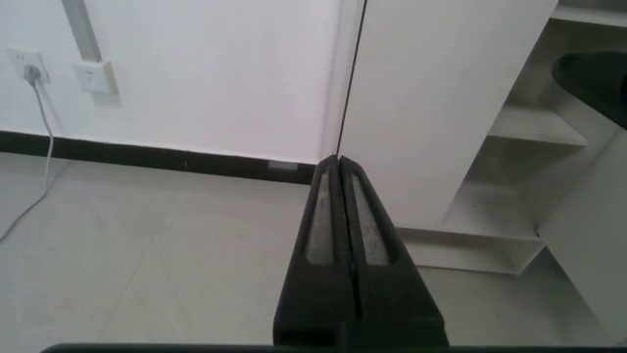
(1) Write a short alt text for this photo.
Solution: A gripper points over a pale floor towards a wall with sockets and an open-shelved cabinet.
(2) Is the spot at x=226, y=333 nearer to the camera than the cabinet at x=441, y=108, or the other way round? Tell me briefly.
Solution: Closer: the cabinet at x=441, y=108
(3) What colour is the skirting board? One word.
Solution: Black
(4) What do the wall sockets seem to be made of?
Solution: White plastic
